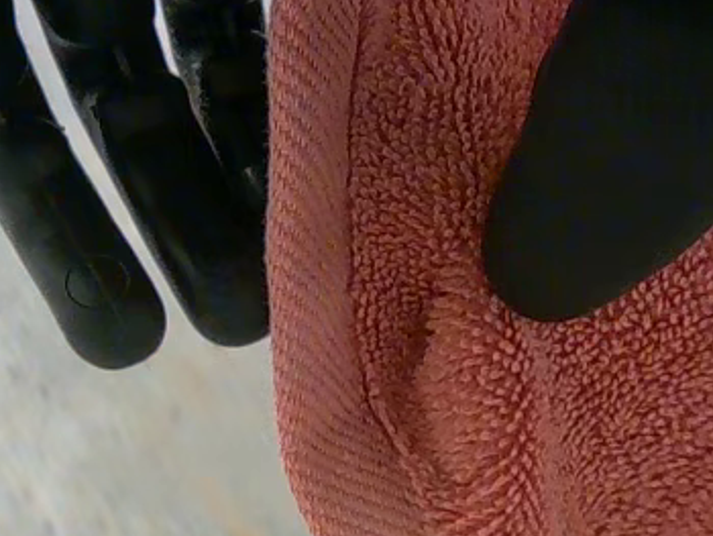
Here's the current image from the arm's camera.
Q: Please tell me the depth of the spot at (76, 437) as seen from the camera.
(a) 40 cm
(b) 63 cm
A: b
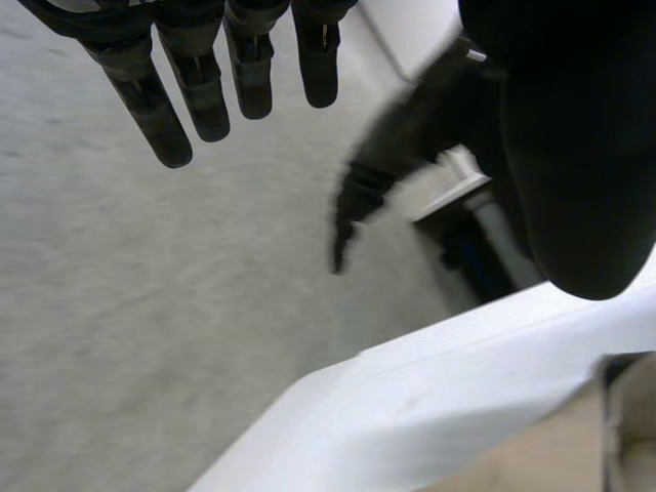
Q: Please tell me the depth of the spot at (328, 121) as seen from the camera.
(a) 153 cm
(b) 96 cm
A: a
